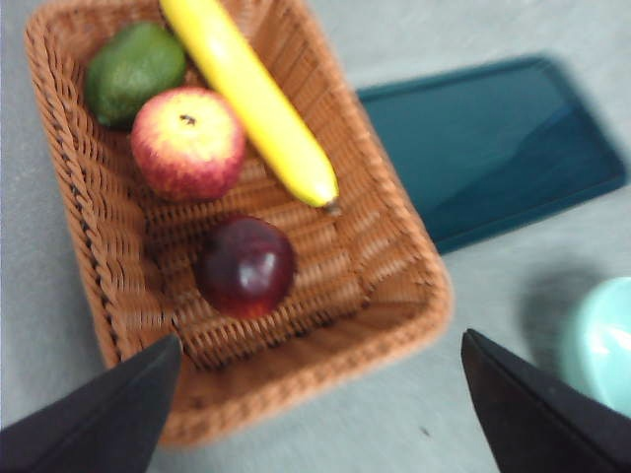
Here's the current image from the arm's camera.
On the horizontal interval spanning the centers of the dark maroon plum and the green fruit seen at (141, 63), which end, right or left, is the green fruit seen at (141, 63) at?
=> Left.
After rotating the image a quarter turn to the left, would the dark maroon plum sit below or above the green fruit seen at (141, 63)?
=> Above.
